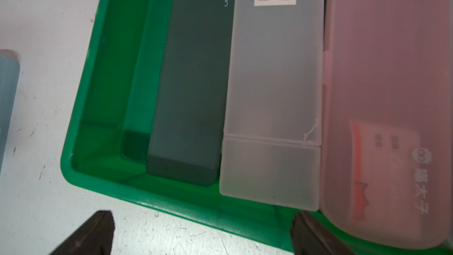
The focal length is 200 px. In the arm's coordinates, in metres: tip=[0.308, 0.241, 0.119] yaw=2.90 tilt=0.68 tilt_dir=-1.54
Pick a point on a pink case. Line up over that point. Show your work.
Pink case: pixel (386, 141)
Going straight down, the gripper lands at: (227, 196)
Gap right in the picture: about 0.112 m
Gap up in the picture: about 0.039 m
Picture right, in the arm's axes = (cos(yaw), sin(yaw)) = (cos(2.90), sin(2.90)) = (-0.971, 0.239)
Picture up, in the arm's axes = (-sin(yaw), cos(yaw)) = (-0.239, -0.971)
Move = gap right * picture right + gap up * picture up = 0.112 * (-0.971, 0.239) + 0.039 * (-0.239, -0.971) = (-0.118, -0.011) m
Goal = tip + move = (0.308, 0.241) + (-0.118, -0.011) = (0.190, 0.230) m
Distance to move = sqrt((-0.118)^2 + (-0.011)^2) = 0.119 m
Already lined up (within 0.02 m)? 0.119 >= 0.02, so no
